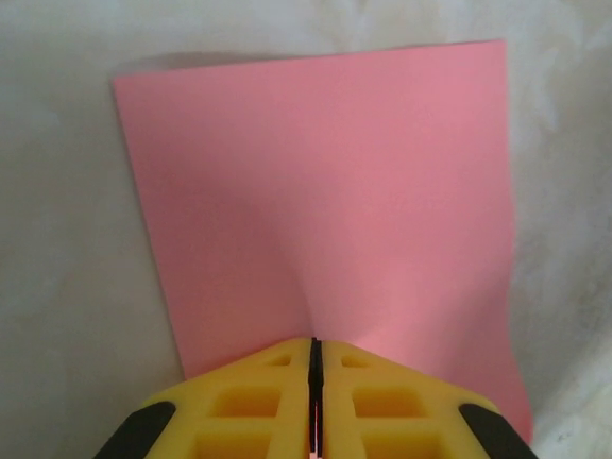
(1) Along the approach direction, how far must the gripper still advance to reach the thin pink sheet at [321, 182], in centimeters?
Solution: ~1.2 centimeters
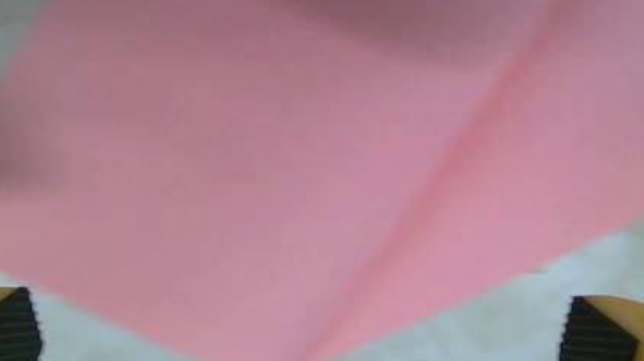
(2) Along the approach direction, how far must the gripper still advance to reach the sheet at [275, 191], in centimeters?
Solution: ~4.3 centimeters
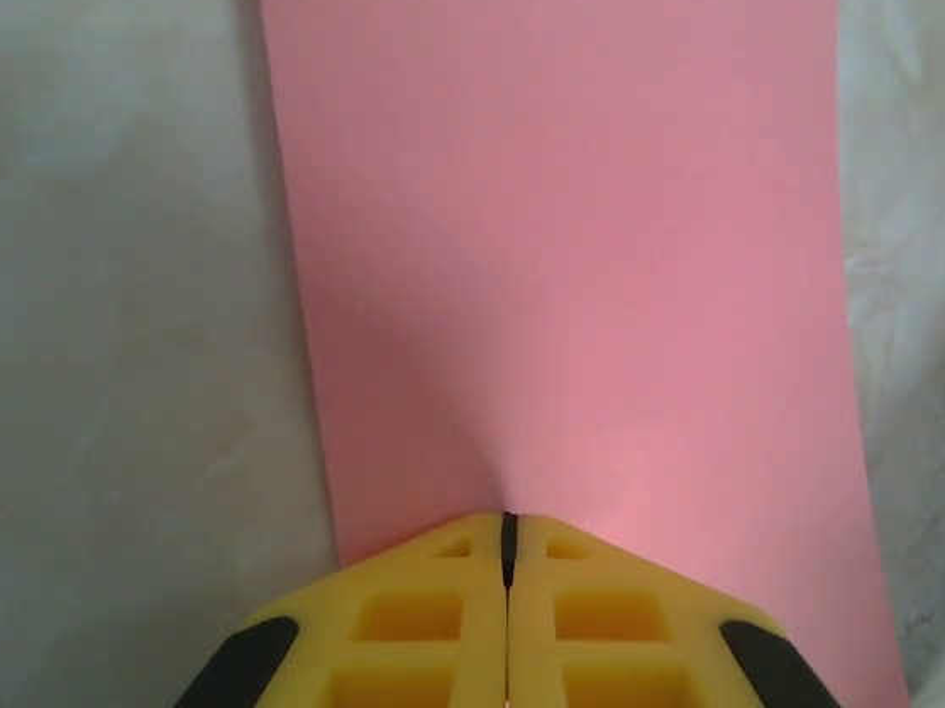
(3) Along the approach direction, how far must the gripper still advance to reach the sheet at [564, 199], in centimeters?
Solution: ~1.9 centimeters
